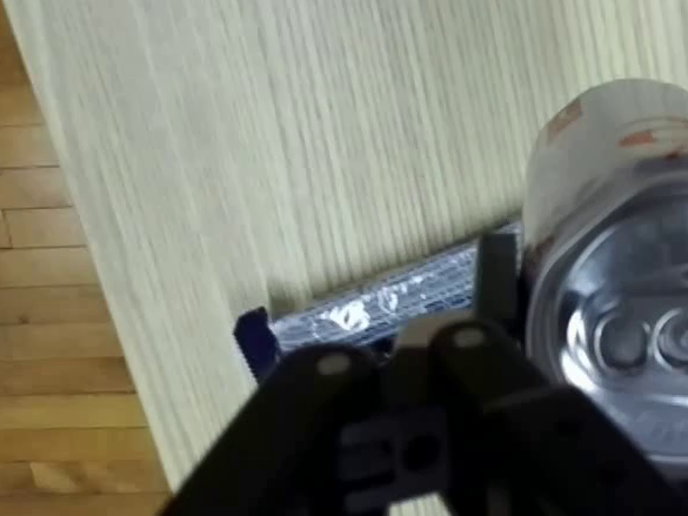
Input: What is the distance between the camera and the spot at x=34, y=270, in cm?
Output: 131.2
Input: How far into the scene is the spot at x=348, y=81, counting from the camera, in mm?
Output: 341
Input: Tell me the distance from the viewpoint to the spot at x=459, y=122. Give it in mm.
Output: 336
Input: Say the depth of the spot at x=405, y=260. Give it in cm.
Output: 36.6
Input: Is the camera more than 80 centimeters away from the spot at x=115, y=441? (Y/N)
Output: Y.
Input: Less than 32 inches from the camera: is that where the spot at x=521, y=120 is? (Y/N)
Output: Y.
